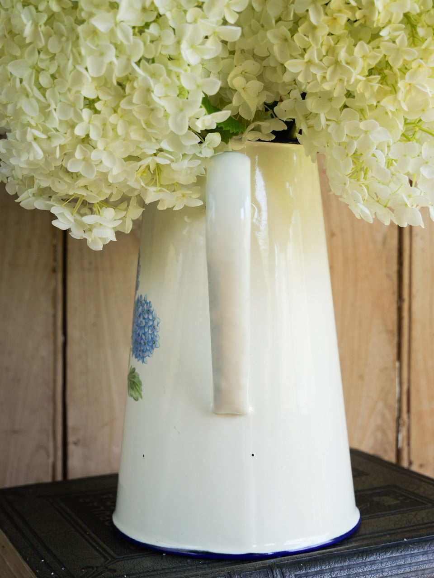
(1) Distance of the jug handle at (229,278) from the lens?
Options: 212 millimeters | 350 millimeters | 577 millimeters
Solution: 577 millimeters
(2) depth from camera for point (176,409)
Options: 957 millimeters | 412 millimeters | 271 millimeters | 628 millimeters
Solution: 628 millimeters
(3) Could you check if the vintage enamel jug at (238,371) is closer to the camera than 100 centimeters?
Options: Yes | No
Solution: Yes
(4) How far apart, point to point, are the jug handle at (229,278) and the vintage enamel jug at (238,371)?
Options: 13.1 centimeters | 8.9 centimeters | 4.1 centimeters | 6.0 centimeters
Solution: 6.0 centimeters
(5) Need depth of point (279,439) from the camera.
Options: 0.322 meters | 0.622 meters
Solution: 0.622 meters
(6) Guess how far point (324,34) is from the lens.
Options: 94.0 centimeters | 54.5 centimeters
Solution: 54.5 centimeters
